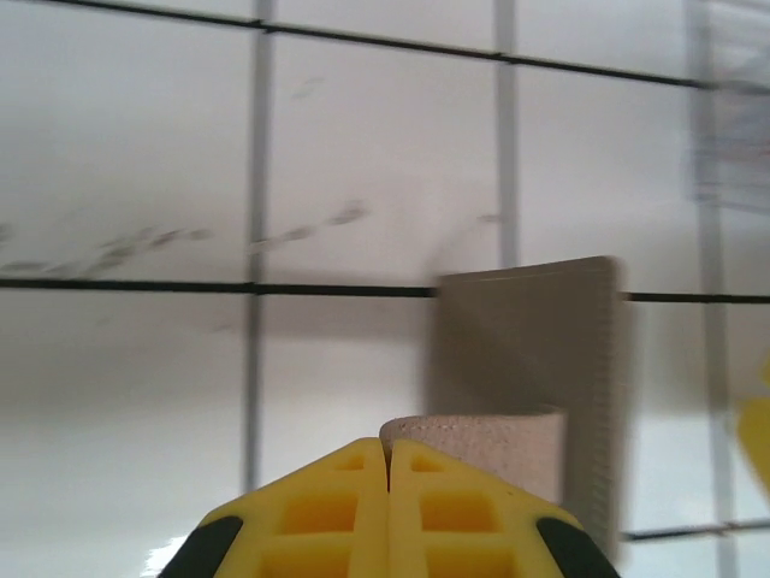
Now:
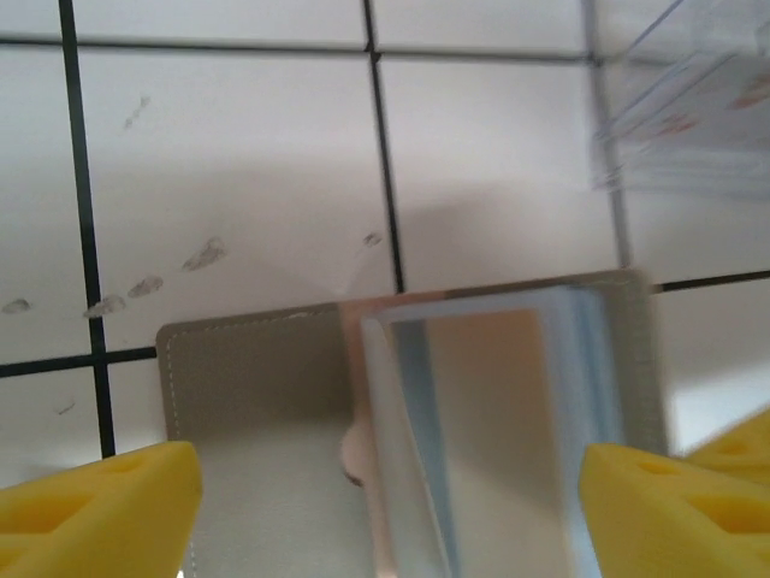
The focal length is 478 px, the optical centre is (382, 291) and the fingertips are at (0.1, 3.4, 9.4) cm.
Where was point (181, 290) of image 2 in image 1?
[327, 240]
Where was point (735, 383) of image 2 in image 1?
out of view
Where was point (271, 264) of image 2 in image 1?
[403, 228]
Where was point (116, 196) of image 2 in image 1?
[284, 155]
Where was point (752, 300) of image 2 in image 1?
out of view
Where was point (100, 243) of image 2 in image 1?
[268, 192]
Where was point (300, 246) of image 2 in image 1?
[429, 216]
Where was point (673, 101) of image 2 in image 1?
out of view
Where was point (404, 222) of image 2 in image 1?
[525, 210]
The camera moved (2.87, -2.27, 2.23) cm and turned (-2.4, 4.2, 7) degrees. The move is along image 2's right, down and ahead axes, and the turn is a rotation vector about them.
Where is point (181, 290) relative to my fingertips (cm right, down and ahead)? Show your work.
Same point in image 1: (327, 240)
Lens distortion: small
With the camera's turn undone = (327, 240) rotated by (2.4, -4.2, -7) degrees = (284, 228)
Disparity in x = 284 − 181 = 103 px
Pixels from centre = 284 − 382 = -98 px
Depth = (focal length × move right − pixels from centre × move ahead) ÷ disparity = (478 × 2.87 − (-98) × 2.23) ÷ 103 = (1371.86 − (-218.54)) ÷ 103 = 1590.4 ÷ 103 = 15.4 cm
Right of the camera = (x − centre x) × depth ÷ focal length = (181 − 382) × 15.4 ÷ 478 = -6.5 cm
Down from the camera = (y − centre y) × depth ÷ focal length = (290 − 291) × 15.4 ÷ 478 = 0.0 cm
Offset = (right, down, depth) − fingertips = (-6.5, 0.0, 15.4) − (0.1, 3.4, 9.4) = (-6.6, -3.4, 6.0) cm
Between the fingers? no
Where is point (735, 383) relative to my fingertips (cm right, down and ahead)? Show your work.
Same point in image 1: out of view, so can't triangulate
Depth ≈ 21.0 cm
Right of the camera ≈ 15.7 cm
Down from the camera ≈ 4.1 cm
Offset = (right, down, depth) − fingertips = (15.7, 4.1, 21.0) − (0.1, 3.4, 9.4) = (15.6, 0.7, 11.6) cm
Between the fingers? no
